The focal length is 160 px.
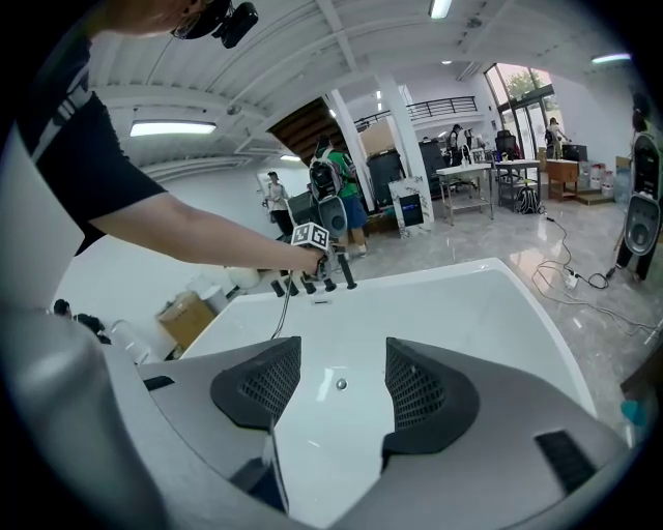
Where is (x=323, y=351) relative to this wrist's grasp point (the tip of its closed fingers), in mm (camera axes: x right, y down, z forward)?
(-35, 207, 330)

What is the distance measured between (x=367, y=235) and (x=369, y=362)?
105.75 inches

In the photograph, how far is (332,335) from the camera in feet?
1.58

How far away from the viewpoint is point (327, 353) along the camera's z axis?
0.43 meters

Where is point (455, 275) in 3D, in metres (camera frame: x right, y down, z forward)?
(0.420, 0.038, 0.484)

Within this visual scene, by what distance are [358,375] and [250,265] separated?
36.2 centimetres

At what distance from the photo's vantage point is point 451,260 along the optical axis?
142.9 centimetres

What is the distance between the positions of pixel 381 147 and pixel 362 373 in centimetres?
435.8

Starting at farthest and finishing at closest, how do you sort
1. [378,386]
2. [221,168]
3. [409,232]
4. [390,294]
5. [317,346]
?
[221,168]
[409,232]
[390,294]
[317,346]
[378,386]

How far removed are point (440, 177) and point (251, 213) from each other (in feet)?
13.54

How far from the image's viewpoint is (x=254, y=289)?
8.716 feet

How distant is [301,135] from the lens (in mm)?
2860

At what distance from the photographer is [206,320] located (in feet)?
5.32

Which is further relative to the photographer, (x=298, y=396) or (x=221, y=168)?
(x=221, y=168)

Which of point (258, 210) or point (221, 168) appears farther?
point (258, 210)

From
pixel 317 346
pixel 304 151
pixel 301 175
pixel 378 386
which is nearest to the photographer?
pixel 378 386

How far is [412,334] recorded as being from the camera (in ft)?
1.25

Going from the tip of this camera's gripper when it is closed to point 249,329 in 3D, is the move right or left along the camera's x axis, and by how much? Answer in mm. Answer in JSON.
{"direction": "left", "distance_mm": 407}

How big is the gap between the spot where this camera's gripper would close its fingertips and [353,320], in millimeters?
429

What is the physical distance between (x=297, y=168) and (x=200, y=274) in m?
5.17

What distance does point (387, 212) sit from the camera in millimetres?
2589

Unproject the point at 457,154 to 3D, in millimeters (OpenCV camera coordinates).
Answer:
(2233, -2068, 2136)

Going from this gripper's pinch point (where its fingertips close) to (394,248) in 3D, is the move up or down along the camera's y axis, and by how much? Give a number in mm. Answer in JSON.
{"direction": "up", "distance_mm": 279}

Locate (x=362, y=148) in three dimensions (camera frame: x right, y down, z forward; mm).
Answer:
(640, -3081, 3552)

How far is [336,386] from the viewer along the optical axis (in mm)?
332

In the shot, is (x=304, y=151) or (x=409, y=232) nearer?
(x=409, y=232)

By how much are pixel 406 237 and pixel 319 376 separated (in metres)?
2.27
